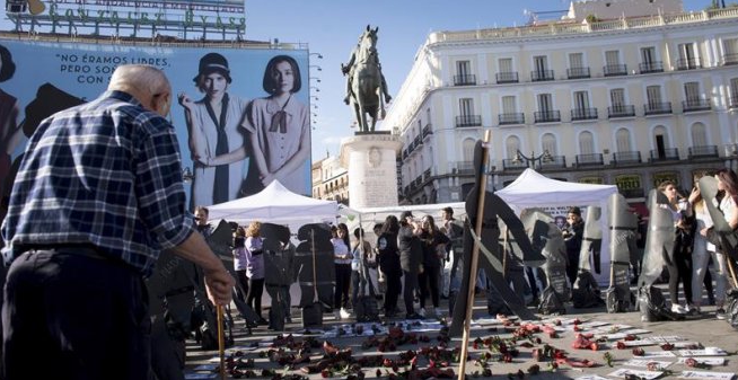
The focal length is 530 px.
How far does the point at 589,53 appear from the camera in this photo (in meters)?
44.0

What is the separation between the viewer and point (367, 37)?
16261 mm

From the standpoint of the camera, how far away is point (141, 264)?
6.59ft

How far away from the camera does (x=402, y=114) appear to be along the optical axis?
6074cm

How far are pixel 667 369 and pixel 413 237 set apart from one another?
5074mm

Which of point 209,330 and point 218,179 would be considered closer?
point 209,330

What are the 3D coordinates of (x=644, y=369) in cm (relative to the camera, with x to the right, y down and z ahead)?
(245, 160, 474)

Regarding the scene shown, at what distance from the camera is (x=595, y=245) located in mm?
9829

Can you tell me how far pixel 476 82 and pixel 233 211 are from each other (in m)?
34.9

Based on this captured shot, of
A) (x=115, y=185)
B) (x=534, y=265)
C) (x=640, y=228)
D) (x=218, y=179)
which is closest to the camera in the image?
(x=115, y=185)

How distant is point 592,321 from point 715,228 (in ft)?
7.42

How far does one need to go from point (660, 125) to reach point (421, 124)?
783 inches

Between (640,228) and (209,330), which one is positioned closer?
(209,330)

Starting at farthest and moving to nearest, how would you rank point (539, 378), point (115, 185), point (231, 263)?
point (231, 263) > point (539, 378) > point (115, 185)

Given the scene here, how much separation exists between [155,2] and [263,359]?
43.3m

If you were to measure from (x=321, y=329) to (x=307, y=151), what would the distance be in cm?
2827

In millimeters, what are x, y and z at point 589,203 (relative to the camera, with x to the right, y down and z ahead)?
(5772, 355, 13954)

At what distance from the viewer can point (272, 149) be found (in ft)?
118

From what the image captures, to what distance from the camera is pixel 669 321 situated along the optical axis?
7.43 metres

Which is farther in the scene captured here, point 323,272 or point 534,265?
point 323,272

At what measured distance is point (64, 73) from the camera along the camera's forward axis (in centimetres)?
3446

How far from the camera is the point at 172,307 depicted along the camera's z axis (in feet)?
16.9

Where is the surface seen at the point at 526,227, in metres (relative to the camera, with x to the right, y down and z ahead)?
(3.02, 0.71, 10.22)
